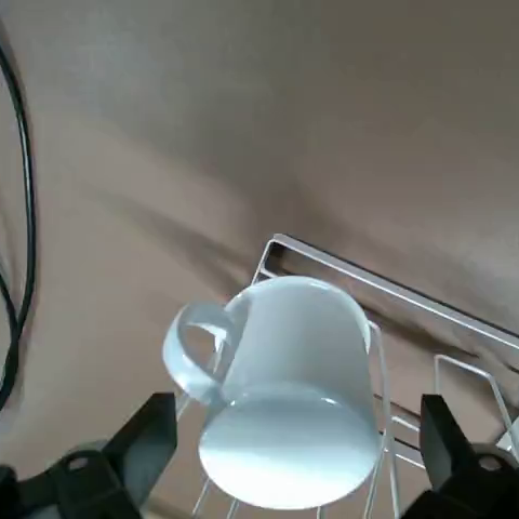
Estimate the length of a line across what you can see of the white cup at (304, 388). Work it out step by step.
Physical span: about 6.8 cm
Opposite edges: (204, 425), (368, 365)
Span in the image = sqrt((368 - 204)^2 + (425 - 365)^2) = 175 px
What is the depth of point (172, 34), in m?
0.259
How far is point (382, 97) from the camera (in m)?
0.253
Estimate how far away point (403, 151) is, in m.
0.263
